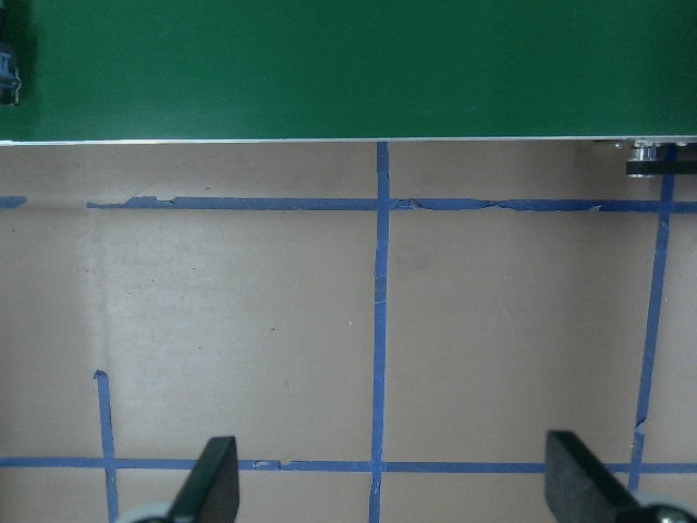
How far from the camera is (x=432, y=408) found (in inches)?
17.86

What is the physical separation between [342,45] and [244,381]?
28.9cm

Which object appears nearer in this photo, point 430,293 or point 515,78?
point 515,78

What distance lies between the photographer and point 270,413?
17.92 inches

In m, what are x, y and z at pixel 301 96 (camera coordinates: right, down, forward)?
(-0.034, -0.112, 0.343)

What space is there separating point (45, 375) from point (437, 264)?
0.361m

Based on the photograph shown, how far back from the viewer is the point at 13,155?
16.50 inches

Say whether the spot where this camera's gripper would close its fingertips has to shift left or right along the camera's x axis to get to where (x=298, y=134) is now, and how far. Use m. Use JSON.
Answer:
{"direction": "left", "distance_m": 0.047}

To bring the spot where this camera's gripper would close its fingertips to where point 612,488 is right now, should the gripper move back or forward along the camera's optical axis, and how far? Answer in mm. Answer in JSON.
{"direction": "back", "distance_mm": 48}

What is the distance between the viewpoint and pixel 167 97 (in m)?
0.344

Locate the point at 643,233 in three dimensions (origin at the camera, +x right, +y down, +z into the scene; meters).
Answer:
(0.247, -0.024, 0.428)

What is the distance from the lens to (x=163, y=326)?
44.3cm

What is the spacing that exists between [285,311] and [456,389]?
0.547 ft

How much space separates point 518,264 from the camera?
43.3cm

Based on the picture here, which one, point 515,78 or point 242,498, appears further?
point 242,498

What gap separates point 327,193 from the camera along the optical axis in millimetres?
424

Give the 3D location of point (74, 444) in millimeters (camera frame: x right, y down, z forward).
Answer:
(-252, 166, 460)

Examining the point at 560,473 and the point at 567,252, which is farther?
the point at 567,252

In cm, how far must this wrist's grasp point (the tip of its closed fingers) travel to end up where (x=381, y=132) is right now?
23.6

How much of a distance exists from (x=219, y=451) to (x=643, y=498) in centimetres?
48.3

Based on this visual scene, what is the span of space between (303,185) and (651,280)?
1.014 feet

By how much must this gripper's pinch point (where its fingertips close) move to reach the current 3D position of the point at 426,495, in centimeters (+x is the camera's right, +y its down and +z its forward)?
(5.8, 15.8, 30.7)

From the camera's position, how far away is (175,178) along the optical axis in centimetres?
42.2

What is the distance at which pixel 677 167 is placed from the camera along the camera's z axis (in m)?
0.371

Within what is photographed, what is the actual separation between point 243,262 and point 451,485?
278 millimetres

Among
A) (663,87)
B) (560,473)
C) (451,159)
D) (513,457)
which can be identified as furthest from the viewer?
(513,457)

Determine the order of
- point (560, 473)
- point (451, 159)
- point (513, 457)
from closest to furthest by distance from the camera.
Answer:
1. point (560, 473)
2. point (451, 159)
3. point (513, 457)
